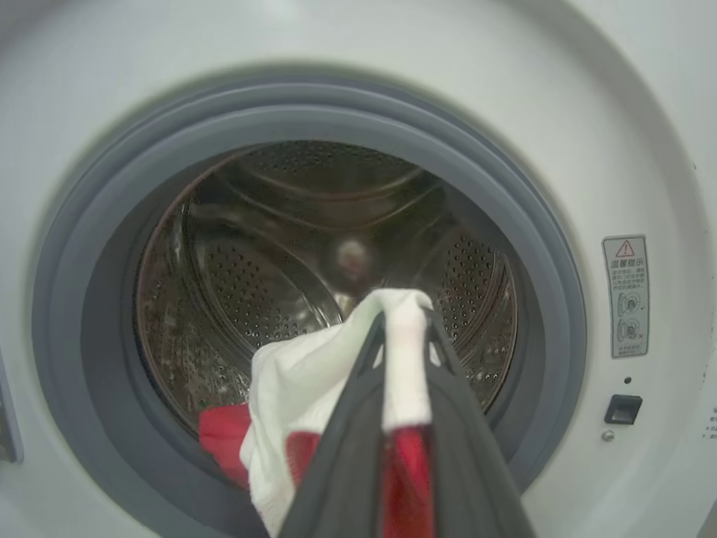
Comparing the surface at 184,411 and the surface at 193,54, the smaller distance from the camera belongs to the surface at 193,54.
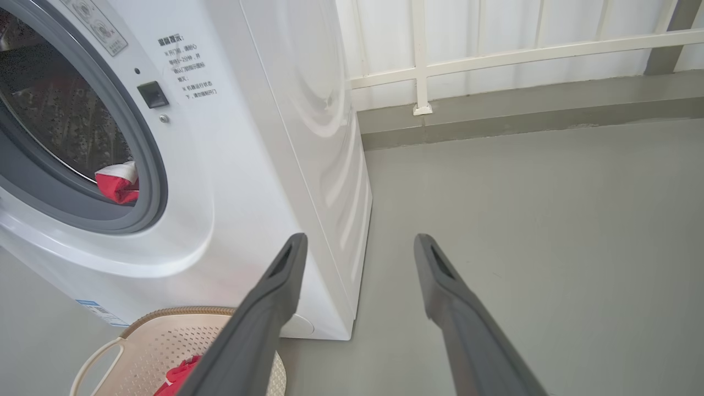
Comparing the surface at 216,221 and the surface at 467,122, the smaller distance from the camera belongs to the surface at 216,221.
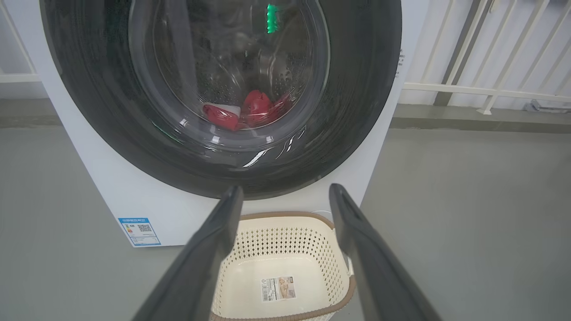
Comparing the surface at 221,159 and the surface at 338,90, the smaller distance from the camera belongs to the surface at 338,90.
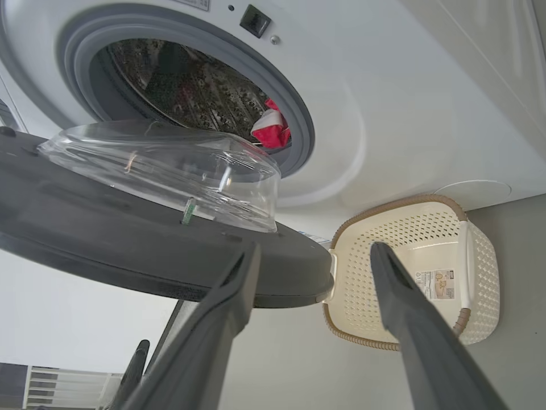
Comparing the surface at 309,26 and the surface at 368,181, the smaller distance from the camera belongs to the surface at 309,26.
